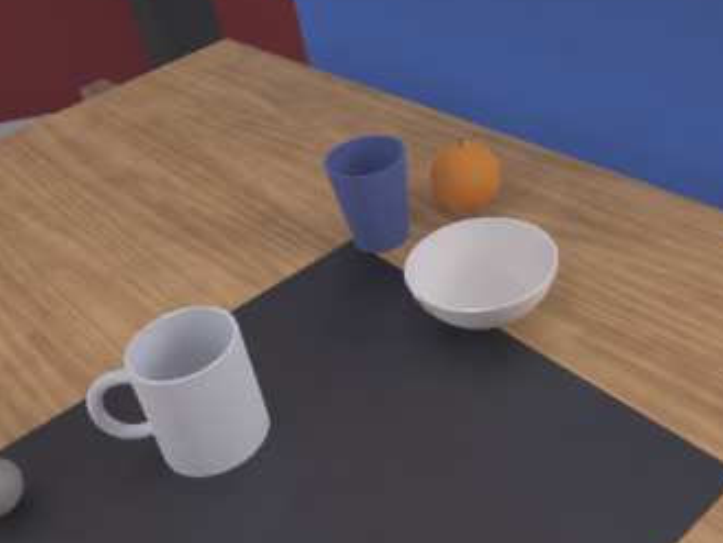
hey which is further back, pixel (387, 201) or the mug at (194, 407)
pixel (387, 201)
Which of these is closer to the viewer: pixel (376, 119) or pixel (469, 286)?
pixel (469, 286)
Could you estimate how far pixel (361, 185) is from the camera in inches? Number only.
30.7
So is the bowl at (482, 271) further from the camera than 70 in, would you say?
No.
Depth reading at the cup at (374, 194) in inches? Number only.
31.0
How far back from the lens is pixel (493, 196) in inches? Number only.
33.4
